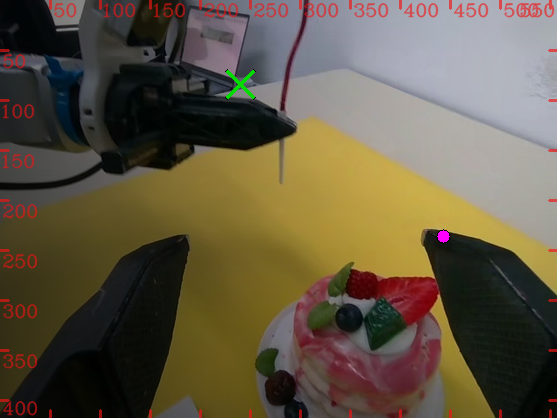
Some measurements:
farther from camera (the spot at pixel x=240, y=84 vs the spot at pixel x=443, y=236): the spot at pixel x=240, y=84
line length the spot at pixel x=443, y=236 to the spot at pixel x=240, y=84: 45.1 in
